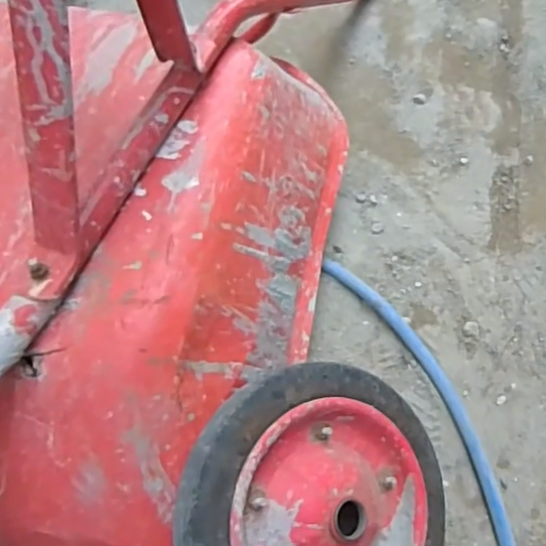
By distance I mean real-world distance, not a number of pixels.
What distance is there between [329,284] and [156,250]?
31.9 centimetres

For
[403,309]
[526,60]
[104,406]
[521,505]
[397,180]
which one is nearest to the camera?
[104,406]

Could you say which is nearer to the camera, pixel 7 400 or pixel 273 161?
pixel 7 400

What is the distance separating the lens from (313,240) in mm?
776

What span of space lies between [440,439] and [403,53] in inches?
27.68

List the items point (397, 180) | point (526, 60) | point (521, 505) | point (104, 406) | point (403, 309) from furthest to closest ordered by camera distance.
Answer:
point (526, 60)
point (397, 180)
point (403, 309)
point (521, 505)
point (104, 406)

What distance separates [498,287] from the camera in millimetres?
827

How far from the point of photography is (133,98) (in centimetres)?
66.9

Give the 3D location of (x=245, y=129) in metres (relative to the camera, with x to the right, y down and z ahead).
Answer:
(-0.026, -0.149, 0.663)

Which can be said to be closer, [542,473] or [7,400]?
[7,400]

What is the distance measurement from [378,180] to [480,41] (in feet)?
1.249

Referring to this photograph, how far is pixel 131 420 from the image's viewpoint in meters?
0.528

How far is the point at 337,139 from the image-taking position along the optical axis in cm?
84.1

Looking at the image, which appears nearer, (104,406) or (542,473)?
(104,406)

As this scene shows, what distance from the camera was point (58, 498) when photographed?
0.541 m

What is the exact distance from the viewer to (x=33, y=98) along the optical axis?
471 mm

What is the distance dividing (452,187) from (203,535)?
0.652m

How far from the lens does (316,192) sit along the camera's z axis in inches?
30.99

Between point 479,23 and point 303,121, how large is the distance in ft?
1.816

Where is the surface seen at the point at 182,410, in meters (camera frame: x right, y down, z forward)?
(-0.079, 0.124, 0.543)

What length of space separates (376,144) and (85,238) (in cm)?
57.7

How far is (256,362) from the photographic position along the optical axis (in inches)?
24.83

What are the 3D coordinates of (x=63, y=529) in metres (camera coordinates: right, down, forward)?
(-0.186, 0.232, 0.548)
